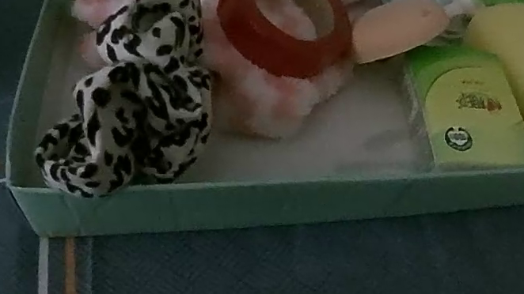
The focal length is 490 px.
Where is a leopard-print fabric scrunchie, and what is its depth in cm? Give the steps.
Pixel: (142, 119)
Edge pixels: (98, 70), (210, 128)
Size in the image = √((210 − 98)² + (128 − 70)²) = 126 px
Actual size ≈ 3.7 cm
Depth = focal length × actual size / size in the image = 490 × 3.7 / 126 = 14.4 cm
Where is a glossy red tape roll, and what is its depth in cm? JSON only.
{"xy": [265, 44], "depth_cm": 17.0}
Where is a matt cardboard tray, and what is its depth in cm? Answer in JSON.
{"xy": [358, 159], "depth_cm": 18.0}
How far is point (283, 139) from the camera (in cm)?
18.6
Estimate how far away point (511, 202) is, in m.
0.164
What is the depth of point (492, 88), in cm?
17.0
